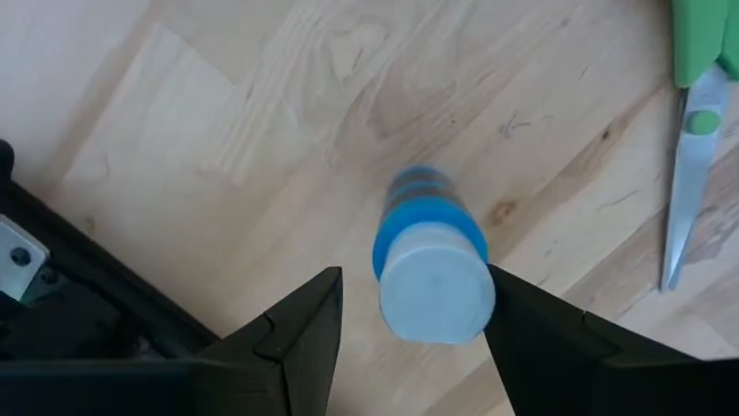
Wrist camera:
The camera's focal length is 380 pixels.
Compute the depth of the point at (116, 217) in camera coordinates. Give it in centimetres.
Roughly 19.7 cm.
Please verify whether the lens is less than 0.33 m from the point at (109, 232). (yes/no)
Yes.
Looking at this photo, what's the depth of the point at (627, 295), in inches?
Roughly 7.3 in.
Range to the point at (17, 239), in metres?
Roughly 0.178 m.
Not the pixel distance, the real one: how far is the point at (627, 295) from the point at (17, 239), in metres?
Roughly 0.299 m.
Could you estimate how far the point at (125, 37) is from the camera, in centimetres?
Roughly 17.1 cm.
